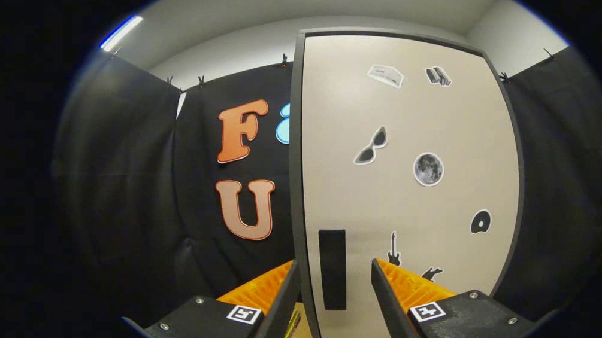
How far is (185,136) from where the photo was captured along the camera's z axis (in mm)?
867

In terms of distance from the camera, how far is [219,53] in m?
1.092

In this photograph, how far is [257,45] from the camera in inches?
39.93

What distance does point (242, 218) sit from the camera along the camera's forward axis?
2.353 feet

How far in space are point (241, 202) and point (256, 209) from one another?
71 millimetres

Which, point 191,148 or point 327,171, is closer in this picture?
point 327,171

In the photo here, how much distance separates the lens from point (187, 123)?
88.3 centimetres

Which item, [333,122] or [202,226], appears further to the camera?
[202,226]

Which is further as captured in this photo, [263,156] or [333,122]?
[263,156]

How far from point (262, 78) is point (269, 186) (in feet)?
1.787

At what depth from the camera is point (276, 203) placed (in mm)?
696

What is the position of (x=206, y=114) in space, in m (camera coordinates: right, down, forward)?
(-0.459, -0.296, 0.825)

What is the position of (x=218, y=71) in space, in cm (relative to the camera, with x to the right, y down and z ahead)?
(-55.7, -71.2, 103.2)

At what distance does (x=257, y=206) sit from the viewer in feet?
2.314

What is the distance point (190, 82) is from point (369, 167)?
1.386 meters

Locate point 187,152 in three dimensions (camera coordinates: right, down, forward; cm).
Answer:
(-55.9, -10.0, 84.4)

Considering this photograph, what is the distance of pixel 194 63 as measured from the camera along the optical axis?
1156 millimetres

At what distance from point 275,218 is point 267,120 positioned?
1.399ft

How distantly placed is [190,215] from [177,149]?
37.8 cm

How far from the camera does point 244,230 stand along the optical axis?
0.710 meters

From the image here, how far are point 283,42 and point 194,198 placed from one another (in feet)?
3.613
